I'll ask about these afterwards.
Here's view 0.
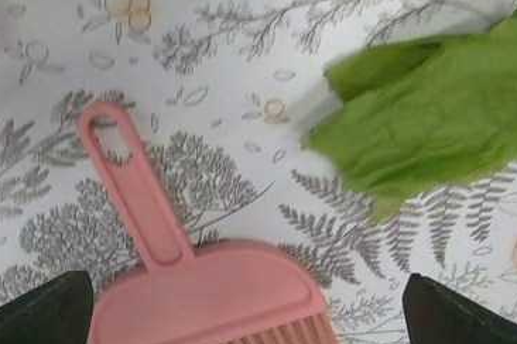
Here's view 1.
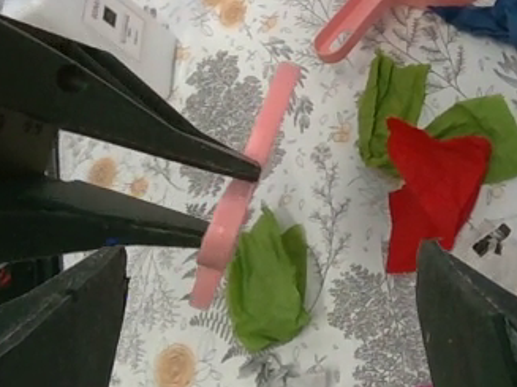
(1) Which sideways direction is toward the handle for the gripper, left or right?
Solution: right
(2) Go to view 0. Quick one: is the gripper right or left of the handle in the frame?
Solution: right
